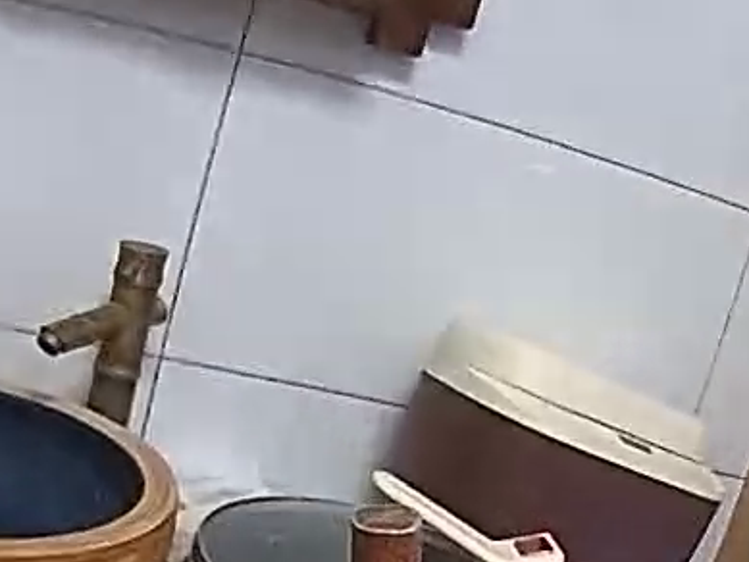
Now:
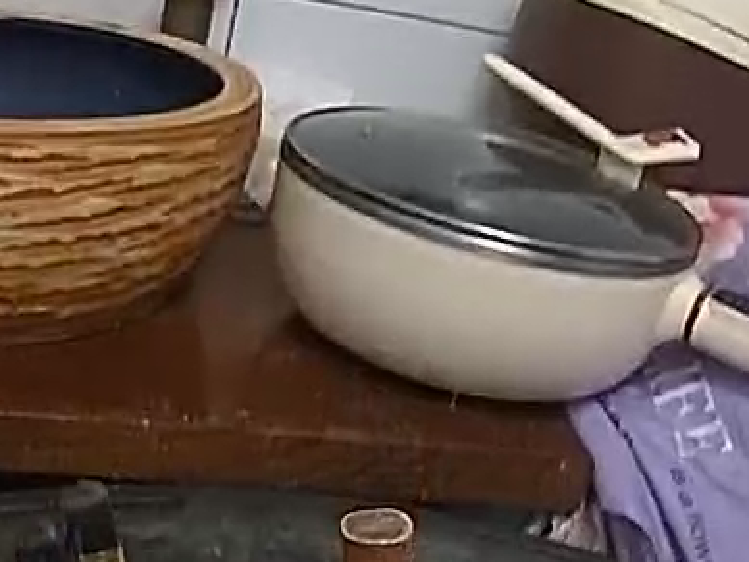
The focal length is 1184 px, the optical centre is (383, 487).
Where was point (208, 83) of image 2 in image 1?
[130, 484]
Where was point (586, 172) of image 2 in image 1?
out of view
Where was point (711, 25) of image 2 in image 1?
[585, 420]
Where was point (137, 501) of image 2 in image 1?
out of view
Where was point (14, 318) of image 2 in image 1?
out of view
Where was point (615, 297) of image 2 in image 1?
out of view
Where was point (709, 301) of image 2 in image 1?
out of view
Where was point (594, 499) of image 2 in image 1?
out of view
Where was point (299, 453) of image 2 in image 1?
out of view
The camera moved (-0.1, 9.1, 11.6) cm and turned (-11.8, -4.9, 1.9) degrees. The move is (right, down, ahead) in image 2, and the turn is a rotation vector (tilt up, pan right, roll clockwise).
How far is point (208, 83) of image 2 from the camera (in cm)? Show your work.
In image 1: (130, 484)
Lens distortion: too large to triangulate
Depth by eye ~ 79.9 cm
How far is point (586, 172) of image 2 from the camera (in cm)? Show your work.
In image 1: out of view, so can't triangulate
Depth by eye ~ 79.1 cm
